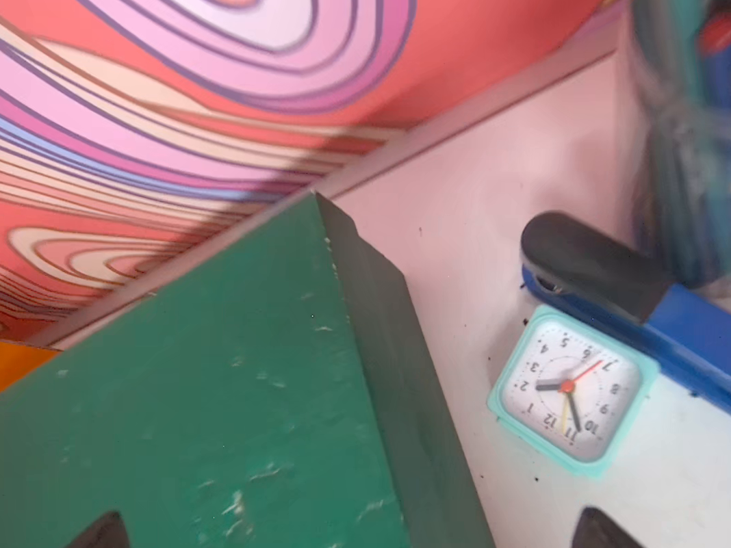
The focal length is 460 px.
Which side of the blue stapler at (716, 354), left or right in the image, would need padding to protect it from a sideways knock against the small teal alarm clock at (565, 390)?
left
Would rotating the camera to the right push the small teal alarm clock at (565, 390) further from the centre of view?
no
